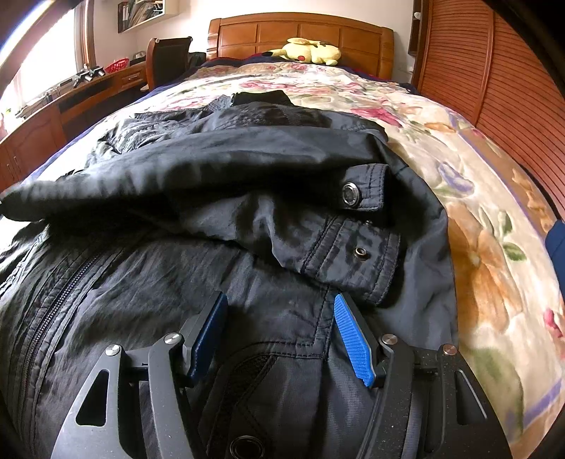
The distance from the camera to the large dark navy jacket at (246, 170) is 132 mm.
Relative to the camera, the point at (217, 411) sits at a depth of 72 mm.
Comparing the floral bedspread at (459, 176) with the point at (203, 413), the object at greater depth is the floral bedspread at (459, 176).
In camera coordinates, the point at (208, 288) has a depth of 115 mm.
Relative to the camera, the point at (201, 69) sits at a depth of 1028 mm.
